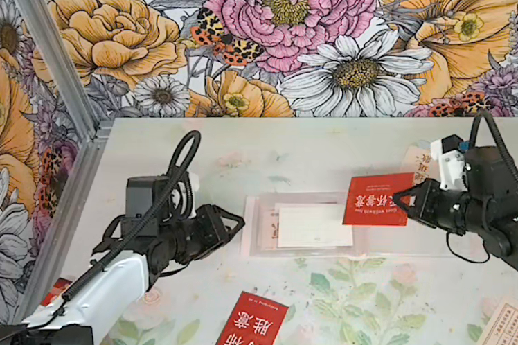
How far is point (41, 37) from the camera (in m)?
1.059
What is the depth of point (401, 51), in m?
1.121
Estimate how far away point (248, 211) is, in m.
1.077
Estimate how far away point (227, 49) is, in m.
1.122
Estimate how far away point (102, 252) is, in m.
0.643
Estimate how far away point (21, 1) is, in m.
0.990
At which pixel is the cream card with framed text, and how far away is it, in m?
(514, 337), 0.908 m
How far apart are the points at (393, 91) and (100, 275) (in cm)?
81.7
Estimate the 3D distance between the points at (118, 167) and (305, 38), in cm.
50.2
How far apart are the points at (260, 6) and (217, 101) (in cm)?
28.3
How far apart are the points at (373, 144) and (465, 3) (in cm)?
36.0
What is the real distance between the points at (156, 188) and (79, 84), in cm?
59.2
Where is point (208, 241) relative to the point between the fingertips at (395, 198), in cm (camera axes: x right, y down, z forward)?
-29.7, 6.2, -8.1
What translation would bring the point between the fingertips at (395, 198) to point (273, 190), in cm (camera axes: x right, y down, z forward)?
-22.5, -0.4, 22.8
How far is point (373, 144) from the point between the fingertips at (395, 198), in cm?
34.3
